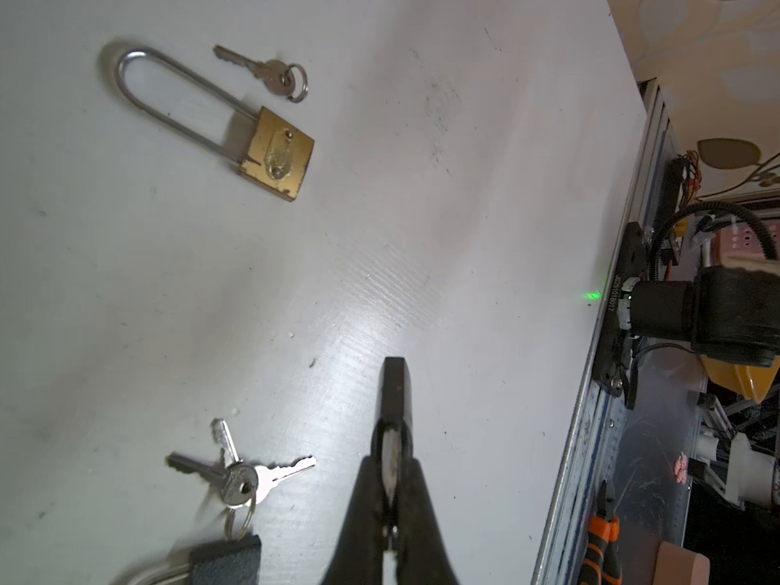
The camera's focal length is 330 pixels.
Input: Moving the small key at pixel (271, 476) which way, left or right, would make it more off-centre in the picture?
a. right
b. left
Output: b. left
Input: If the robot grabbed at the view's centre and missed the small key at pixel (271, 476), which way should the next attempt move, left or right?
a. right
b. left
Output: b. left
